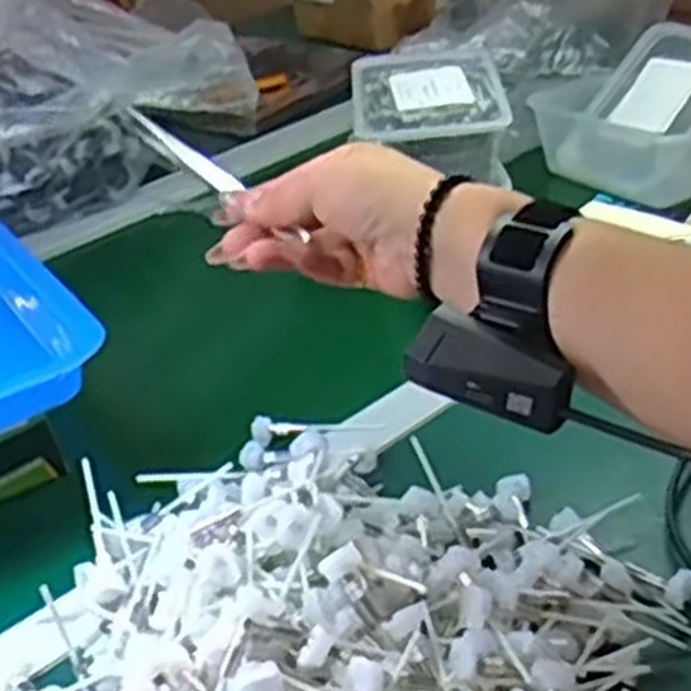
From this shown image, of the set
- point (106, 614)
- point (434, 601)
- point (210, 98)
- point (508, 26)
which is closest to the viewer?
point (434, 601)

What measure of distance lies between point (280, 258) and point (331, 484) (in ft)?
0.384

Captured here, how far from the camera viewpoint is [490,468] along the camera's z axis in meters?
0.583

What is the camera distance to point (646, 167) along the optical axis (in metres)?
0.861

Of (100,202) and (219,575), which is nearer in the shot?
(219,575)

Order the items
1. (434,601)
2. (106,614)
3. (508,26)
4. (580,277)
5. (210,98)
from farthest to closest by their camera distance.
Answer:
(508,26), (210,98), (106,614), (434,601), (580,277)

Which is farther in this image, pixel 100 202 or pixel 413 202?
pixel 100 202

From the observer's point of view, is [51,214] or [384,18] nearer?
[51,214]

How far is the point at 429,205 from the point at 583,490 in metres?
0.196

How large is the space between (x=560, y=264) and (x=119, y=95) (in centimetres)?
55.6

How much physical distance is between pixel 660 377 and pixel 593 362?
1.13 inches

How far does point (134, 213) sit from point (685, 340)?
0.706 metres

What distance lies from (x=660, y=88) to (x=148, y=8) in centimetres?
50.6

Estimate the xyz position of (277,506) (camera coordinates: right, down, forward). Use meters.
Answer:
(-0.030, 0.073, 0.457)

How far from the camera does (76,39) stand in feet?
2.780

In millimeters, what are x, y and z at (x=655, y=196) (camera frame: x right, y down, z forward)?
(273, -131, 867)

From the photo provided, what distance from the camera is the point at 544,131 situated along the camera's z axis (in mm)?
925

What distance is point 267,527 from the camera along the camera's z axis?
453 millimetres

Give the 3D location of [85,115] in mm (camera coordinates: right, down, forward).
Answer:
(-222, -198, 931)

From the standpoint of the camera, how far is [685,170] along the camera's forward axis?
0.844m

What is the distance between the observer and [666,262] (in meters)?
0.403

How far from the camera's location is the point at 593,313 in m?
0.409

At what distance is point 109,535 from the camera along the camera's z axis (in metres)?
0.537
